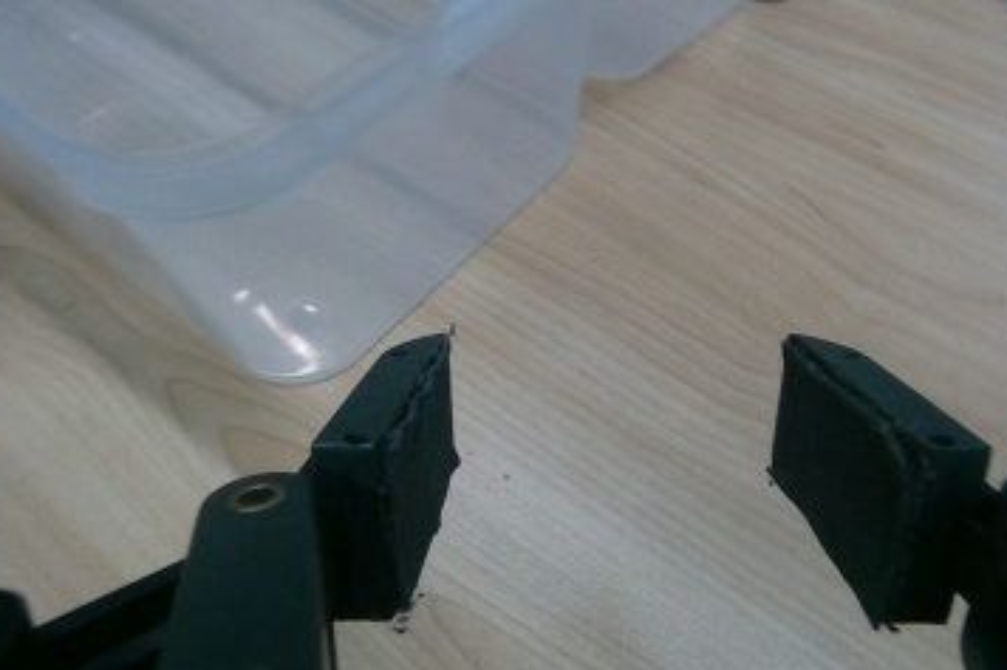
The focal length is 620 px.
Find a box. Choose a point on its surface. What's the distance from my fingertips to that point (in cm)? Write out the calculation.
Where the fingertips would meet: pixel (610, 374), depth ≈ 11.2 cm
Box: pixel (287, 148), depth ≈ 13.6 cm
Ahead = object depth - fingertip depth = 13.6 - 11.2 = 2.4 cm
Right of the fingertips ≈ -7.0 cm
Down from the fingertips ≈ -4.9 cm
Total distance = sqrt(ahead^2 + right^2 + down^2) = sqrt(2.4^2 + (-7.0)^2 + (-4.9)^2) = 8.9 cm
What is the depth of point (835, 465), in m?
0.08
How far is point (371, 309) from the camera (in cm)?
22.8
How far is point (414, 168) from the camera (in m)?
0.27
